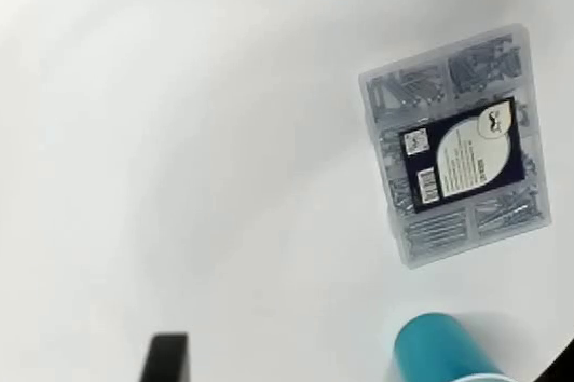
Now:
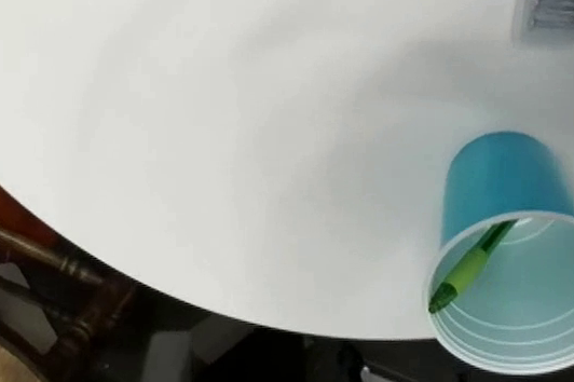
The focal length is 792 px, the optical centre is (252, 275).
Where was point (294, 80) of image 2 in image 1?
[277, 331]
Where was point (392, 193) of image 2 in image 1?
[364, 375]
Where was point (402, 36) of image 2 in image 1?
[337, 284]
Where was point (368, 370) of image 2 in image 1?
out of view
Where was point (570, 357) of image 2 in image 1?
out of view
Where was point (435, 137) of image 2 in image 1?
[378, 333]
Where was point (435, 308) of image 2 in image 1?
out of view
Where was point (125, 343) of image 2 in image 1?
out of view
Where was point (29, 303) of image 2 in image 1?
out of view
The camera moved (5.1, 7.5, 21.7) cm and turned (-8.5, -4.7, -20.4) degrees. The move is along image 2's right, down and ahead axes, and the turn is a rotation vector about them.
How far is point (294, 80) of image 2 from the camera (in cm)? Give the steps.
Same point in image 1: (277, 331)
Lens distortion: small
Without the rotation = (277, 331) rotated by (8.5, 4.7, 20.4) degrees = (341, 232)
Parallax in y = 232 - 80 = 152 px
Pixels from centre = 232 - 275 = -43 px
Depth = (focal length × move down - pixels from centre × move ahead) / parallax = (792 × 7.5 - (-43) × 21.7) / 152 = (5940 - (-933.1)) / 152 = 6873.1 / 152 = 45.2 cm
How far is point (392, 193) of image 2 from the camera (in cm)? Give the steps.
Same point in image 1: (364, 375)
Lens distortion: small
Without the rotation = (364, 375) rotated by (8.5, 4.7, 20.4) degrees = (407, 304)
Parallax in y = 304 - 193 = 111 px
Pixels from centre = 304 - 275 = 29 px
Depth = (focal length × move down - pixels from centre × move ahead) / parallax = (792 × 7.5 - 29 × 21.7) / 111 = (5940 - 629.3) / 111 = 5310.7 / 111 = 47.8 cm
